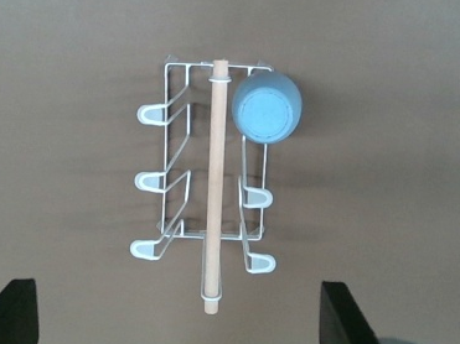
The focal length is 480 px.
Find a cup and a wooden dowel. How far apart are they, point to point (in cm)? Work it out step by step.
Cup: pixel (267, 108), depth ≈ 45.1 cm
Wooden dowel: pixel (212, 186), depth ≈ 45.2 cm
Offset in the image plane ≈ 8.9 cm
Depth offset = 45.2 - 45.1 = 0.1 cm
Total distance = √(offset in the image plane² + depth offset²) = √(8.9² + 0.1²) = 8.9 cm
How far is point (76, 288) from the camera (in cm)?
66.5
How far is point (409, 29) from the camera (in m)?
0.59
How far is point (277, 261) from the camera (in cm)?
65.2
